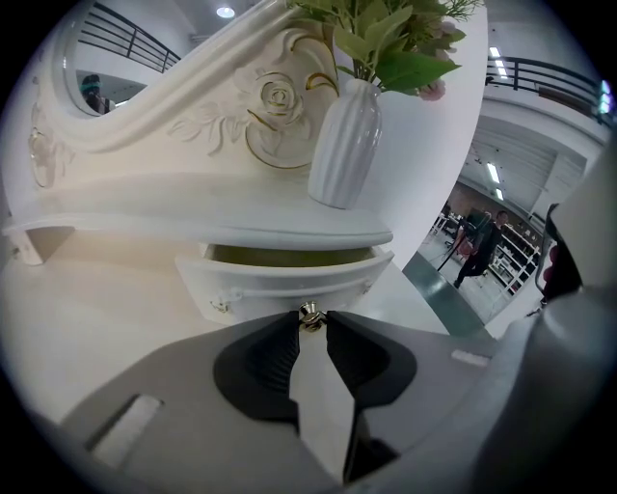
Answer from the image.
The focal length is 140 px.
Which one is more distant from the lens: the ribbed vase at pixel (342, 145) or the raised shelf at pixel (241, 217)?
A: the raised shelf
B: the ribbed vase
B
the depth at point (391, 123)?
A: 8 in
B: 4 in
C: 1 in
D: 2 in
A
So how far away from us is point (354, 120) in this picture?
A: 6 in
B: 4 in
B
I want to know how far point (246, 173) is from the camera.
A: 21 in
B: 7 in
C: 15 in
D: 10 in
B
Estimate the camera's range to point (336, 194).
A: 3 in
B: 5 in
B
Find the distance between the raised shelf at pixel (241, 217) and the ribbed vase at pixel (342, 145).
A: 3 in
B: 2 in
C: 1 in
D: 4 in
D
